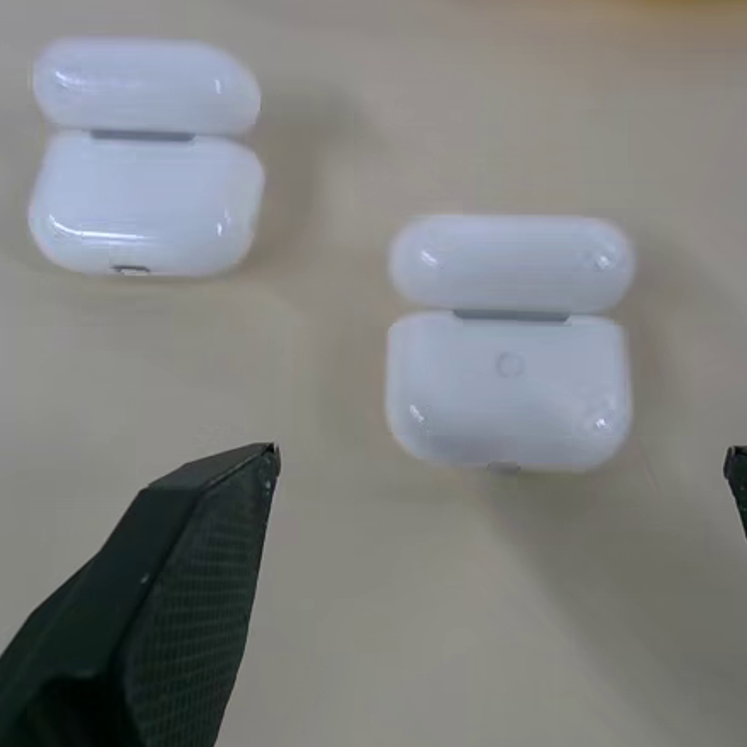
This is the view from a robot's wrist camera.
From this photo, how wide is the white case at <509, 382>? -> That'd be about 4.6 cm.
